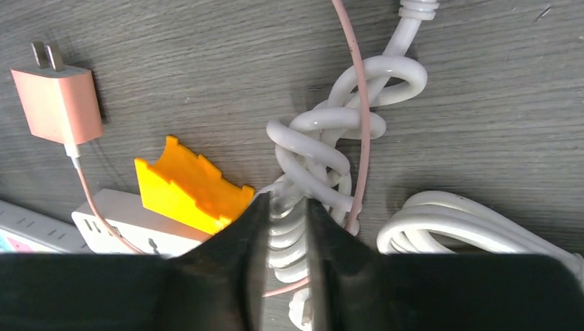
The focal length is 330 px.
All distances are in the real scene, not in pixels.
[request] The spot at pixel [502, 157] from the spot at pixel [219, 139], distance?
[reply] 5.9 inches
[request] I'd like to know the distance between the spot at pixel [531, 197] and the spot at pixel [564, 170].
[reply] 0.7 inches
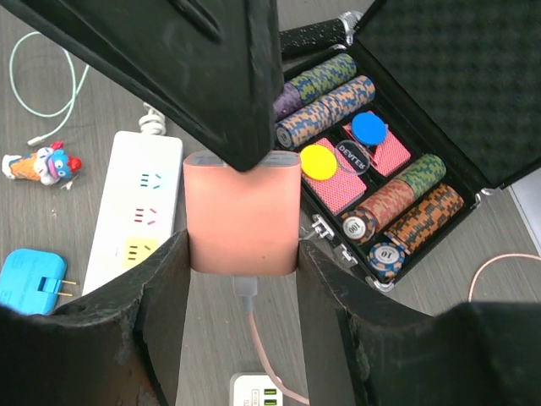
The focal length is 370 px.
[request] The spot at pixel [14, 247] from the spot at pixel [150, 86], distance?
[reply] 15.2 inches
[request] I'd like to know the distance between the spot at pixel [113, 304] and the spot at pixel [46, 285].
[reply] 13.7 inches
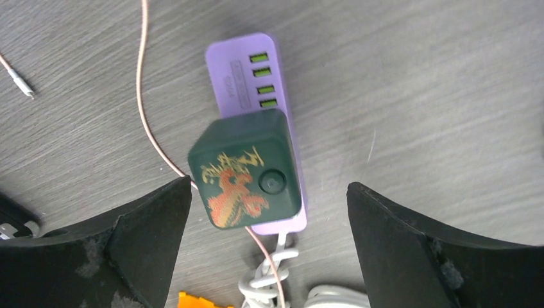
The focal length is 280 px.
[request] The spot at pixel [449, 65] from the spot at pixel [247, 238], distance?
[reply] 9.1 inches
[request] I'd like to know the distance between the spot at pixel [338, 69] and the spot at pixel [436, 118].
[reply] 3.5 inches
